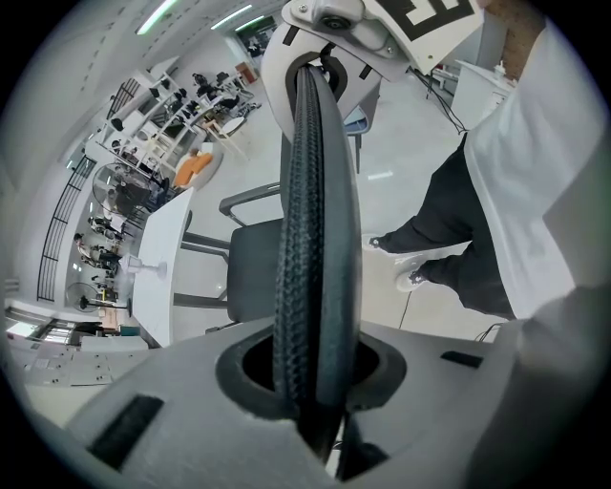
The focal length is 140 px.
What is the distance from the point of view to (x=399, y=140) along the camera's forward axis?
1077mm

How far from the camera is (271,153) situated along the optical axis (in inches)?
62.52

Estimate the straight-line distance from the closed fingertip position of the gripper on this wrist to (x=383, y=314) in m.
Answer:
0.948

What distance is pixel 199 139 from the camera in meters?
2.552

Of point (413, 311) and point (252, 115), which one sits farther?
point (252, 115)

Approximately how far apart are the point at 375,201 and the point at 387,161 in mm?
434

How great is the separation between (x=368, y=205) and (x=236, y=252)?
97.3 cm

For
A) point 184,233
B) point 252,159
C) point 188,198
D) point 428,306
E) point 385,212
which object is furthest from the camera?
point 252,159

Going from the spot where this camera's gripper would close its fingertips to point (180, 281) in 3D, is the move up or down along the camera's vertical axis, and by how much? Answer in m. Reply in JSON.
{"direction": "down", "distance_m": 0.419}

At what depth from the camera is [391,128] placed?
1.138 metres

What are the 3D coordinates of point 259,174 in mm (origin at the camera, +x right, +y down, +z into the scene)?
(-528, -817, 1539)

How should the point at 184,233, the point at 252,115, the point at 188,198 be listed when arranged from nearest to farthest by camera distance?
the point at 188,198 → the point at 184,233 → the point at 252,115

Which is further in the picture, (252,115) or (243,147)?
(252,115)

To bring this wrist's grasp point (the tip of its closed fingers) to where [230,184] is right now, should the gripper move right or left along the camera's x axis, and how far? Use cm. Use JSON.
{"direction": "left", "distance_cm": 96.6}

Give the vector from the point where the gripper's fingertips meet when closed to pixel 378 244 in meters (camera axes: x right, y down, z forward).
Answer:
(0.463, -0.057, 0.754)

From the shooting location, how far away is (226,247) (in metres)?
0.892

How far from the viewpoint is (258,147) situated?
1723 mm

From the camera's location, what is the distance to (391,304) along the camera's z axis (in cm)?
81.1

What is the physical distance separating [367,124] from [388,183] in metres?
0.516

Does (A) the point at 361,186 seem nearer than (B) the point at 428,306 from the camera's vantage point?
No

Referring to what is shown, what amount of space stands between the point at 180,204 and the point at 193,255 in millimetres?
1296

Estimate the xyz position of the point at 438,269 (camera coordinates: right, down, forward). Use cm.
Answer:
(64.9, 12.2, 54.7)

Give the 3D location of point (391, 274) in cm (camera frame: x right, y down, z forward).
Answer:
(57.4, 19.8, 86.0)

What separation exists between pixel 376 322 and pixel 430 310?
14.56 inches

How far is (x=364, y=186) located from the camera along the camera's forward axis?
108.7cm

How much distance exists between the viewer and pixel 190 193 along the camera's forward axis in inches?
21.15

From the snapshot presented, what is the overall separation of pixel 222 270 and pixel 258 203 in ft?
2.480
